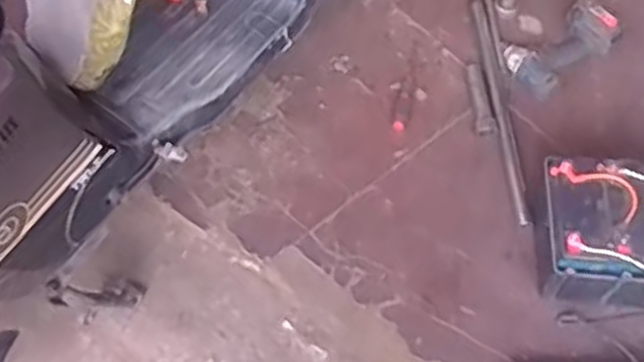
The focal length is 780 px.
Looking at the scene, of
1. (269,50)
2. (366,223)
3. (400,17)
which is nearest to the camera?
(269,50)

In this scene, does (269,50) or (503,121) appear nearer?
(269,50)

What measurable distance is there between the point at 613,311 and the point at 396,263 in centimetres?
37.1

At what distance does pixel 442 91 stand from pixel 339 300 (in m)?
0.48

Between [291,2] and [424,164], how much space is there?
433 millimetres

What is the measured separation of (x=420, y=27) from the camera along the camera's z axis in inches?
65.51

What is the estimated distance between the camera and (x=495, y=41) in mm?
1617

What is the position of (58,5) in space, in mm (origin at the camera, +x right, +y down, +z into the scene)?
(-376, -251, 1090)

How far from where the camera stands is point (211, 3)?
1.27 m

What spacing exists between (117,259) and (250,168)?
298 millimetres

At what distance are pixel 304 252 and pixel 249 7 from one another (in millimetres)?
453

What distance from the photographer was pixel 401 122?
1.54 meters

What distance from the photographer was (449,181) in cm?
148.3

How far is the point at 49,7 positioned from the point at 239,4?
0.31 meters

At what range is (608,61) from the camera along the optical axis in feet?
5.19

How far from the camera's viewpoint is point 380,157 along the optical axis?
4.965 feet

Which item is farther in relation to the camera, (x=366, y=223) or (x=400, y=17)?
(x=400, y=17)

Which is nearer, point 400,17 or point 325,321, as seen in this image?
point 325,321

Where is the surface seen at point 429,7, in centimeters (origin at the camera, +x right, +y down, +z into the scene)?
(23.8, -38.6, 168.8)

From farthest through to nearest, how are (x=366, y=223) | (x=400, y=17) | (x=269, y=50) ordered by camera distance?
(x=400, y=17) → (x=366, y=223) → (x=269, y=50)

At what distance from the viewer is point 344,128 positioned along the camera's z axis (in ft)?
5.08

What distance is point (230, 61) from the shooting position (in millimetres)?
1221

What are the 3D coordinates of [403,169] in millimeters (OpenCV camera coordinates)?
(158, -24, 1503)
